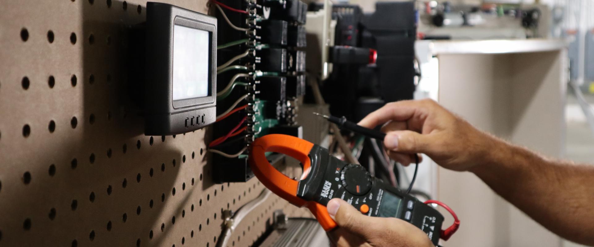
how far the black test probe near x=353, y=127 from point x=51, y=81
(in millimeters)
347 mm.
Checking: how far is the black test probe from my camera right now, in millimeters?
693 mm.
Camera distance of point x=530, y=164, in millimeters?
806 mm.
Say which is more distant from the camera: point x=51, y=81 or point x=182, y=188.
Point x=182, y=188.
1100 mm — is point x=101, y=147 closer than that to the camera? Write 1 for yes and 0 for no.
1
